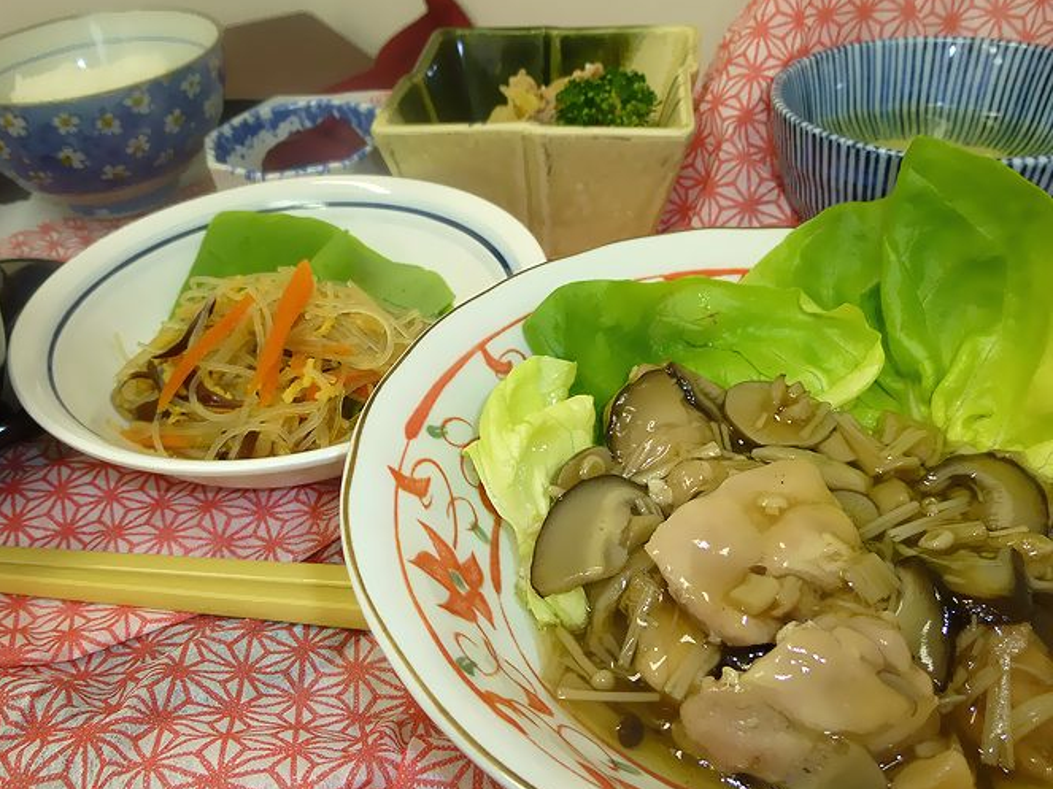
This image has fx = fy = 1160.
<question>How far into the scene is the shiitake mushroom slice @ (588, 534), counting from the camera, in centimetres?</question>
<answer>I'd say 26.9 centimetres.</answer>
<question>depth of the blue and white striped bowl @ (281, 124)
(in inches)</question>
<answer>About 18.6 inches.</answer>
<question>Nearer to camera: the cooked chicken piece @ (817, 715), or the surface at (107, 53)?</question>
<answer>The cooked chicken piece @ (817, 715).</answer>
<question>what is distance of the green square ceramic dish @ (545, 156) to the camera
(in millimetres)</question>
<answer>The camera is 377 millimetres from the green square ceramic dish @ (545, 156).</answer>
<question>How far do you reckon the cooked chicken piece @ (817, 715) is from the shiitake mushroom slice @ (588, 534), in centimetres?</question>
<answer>Approximately 6.2 centimetres.</answer>
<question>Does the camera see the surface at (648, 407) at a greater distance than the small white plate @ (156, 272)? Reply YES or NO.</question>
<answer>NO.</answer>
